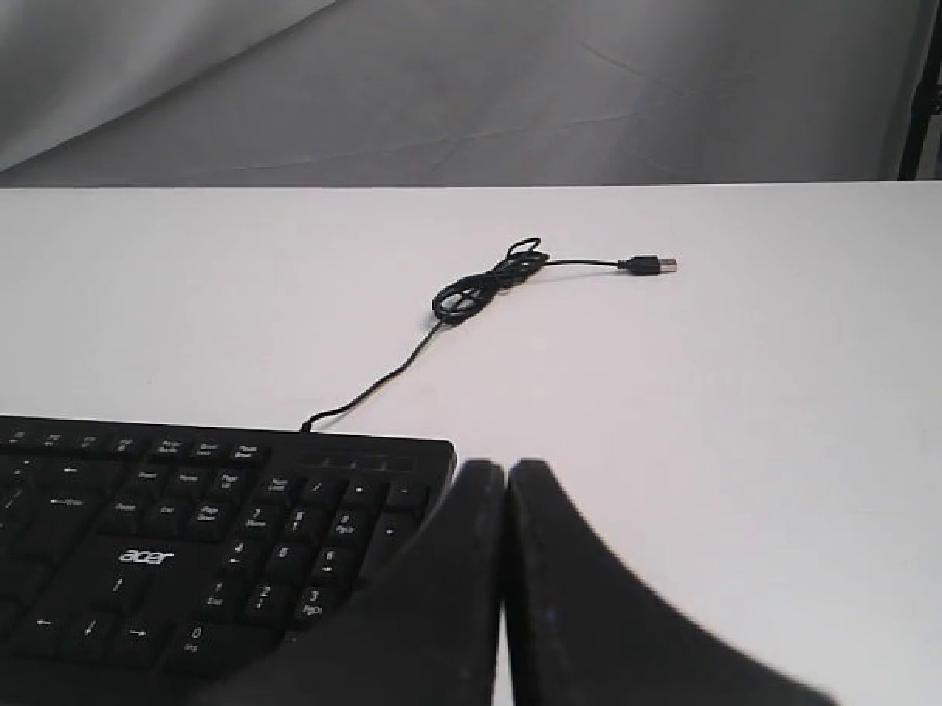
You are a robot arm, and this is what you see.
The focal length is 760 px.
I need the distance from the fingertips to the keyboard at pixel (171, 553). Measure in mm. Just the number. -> 228
